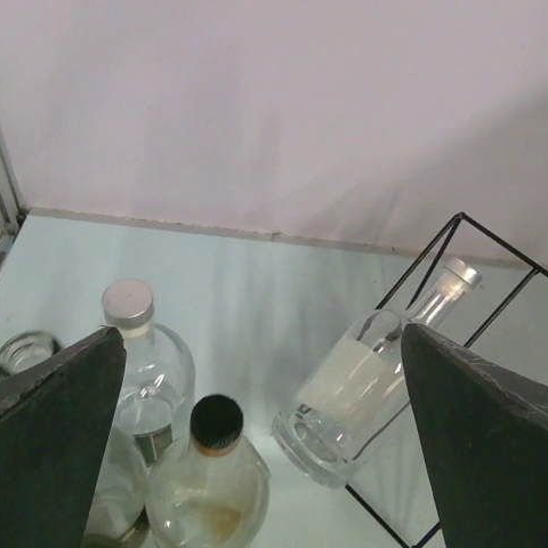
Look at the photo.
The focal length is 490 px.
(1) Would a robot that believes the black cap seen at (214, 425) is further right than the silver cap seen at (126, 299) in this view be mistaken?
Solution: no
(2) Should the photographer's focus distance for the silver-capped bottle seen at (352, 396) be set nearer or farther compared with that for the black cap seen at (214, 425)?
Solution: farther
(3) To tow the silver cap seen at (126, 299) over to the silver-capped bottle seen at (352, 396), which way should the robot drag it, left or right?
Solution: right
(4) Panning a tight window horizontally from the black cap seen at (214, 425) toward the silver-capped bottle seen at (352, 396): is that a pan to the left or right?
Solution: right
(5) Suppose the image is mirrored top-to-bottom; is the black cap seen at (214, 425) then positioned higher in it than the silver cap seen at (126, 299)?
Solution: yes
